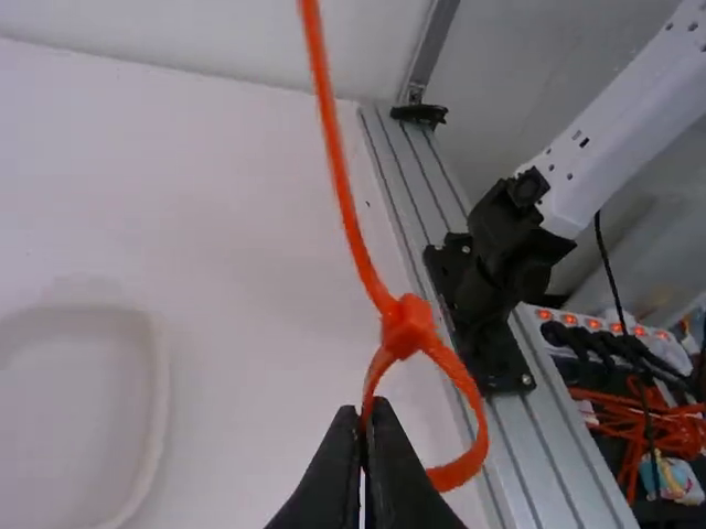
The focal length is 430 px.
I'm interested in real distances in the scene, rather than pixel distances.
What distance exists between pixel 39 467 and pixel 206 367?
0.136 m

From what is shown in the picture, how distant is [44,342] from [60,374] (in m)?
0.034

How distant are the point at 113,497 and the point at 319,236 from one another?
35.0 centimetres

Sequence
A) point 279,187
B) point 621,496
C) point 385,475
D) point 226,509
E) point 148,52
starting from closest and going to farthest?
point 385,475 → point 226,509 → point 621,496 → point 279,187 → point 148,52

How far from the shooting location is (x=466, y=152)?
40.30 inches

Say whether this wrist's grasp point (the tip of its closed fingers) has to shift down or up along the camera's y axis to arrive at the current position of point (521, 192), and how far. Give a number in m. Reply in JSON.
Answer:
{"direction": "up", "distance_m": 0.100}

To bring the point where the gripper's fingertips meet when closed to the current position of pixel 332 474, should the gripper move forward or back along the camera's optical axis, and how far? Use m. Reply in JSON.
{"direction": "back", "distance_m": 0.032}

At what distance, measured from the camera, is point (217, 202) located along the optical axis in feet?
1.816

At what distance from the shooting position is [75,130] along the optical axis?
1.883ft

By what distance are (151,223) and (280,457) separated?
0.309 m

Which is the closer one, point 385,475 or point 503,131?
point 385,475

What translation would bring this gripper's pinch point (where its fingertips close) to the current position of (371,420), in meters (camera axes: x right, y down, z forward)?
(0.001, -0.006, -0.014)

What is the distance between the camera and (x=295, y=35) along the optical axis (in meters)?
0.760

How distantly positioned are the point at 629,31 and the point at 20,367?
111.5 centimetres

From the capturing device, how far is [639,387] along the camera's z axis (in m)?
0.552

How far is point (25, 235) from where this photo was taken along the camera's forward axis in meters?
0.441

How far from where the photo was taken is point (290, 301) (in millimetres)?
475

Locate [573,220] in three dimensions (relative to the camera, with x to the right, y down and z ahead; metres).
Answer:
(0.175, -0.040, 0.356)

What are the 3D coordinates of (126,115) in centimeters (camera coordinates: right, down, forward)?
(-34.8, -22.6, 62.8)

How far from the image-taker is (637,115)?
0.991 ft

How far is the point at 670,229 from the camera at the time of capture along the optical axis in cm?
125.0

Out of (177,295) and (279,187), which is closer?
(177,295)

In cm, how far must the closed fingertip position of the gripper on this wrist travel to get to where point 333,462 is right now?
3.0

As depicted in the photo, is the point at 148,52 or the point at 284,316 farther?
the point at 148,52

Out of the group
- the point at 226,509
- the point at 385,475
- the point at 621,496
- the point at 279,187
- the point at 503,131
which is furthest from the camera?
the point at 503,131

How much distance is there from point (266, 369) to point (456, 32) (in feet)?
2.365

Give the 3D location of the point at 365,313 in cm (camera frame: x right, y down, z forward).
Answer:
(0.3, 5.1, 49.3)
